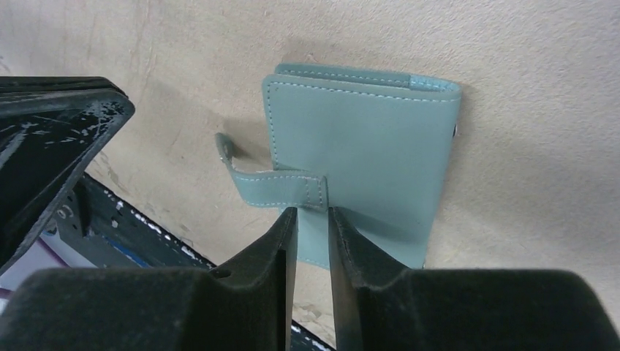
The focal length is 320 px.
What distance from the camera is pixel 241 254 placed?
3.57 inches

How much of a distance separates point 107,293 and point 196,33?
155 mm

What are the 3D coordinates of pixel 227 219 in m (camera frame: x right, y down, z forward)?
(-0.061, 0.027, 0.219)

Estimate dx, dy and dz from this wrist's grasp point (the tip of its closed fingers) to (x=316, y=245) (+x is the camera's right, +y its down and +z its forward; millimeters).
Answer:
(2, 19, 18)

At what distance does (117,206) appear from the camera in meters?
0.27

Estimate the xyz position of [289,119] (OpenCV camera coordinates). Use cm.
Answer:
(-1.1, -2.5, 13.1)

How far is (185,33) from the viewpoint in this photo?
160 mm

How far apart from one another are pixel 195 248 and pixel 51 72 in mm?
164

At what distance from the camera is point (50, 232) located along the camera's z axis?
0.35 m

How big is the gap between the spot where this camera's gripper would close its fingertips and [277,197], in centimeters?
1.9

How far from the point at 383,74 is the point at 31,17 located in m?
0.24

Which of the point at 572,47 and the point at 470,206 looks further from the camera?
the point at 470,206

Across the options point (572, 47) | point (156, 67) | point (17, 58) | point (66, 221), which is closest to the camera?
point (572, 47)

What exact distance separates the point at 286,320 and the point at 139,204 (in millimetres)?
213

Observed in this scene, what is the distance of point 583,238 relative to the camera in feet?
0.41

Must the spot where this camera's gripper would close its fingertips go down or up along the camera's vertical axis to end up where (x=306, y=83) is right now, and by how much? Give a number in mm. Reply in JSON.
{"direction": "up", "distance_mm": 52}

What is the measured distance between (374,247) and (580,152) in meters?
0.08

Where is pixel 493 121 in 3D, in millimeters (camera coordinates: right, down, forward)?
(67, -22, 119)

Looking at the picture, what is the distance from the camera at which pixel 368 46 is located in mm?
125

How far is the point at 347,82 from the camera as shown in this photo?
11.6 centimetres

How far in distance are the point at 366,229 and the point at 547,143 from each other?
7.9 cm

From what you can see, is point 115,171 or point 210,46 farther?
point 115,171

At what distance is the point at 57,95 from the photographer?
0.364ft

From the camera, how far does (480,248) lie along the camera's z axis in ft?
0.48

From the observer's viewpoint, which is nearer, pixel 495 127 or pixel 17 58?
pixel 495 127

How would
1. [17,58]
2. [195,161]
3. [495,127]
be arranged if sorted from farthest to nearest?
1. [17,58]
2. [195,161]
3. [495,127]

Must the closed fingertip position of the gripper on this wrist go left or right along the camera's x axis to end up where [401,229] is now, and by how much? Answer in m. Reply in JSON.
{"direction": "right", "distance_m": 0.040}
